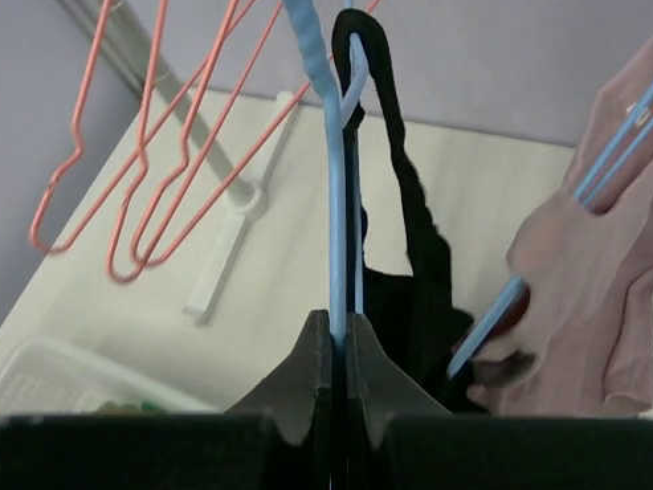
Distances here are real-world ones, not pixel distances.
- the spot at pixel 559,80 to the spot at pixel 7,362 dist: 69.0cm.
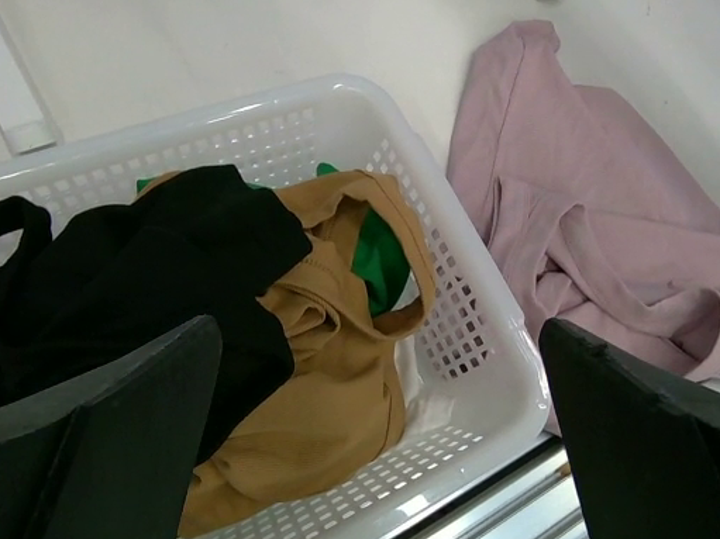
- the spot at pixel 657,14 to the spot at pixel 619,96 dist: 18.1cm.
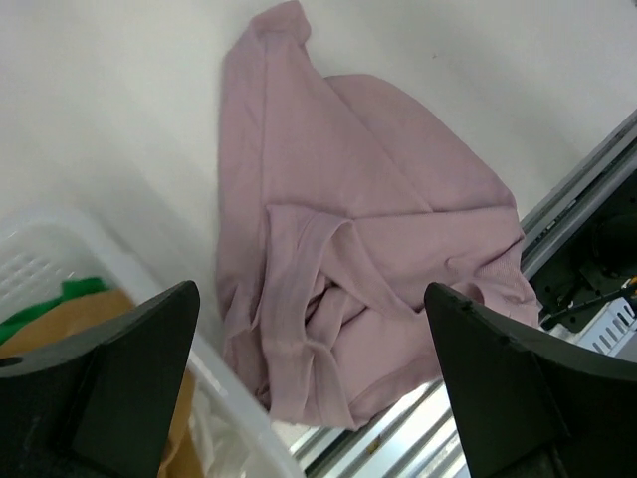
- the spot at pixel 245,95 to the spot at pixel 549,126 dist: 32.0cm.
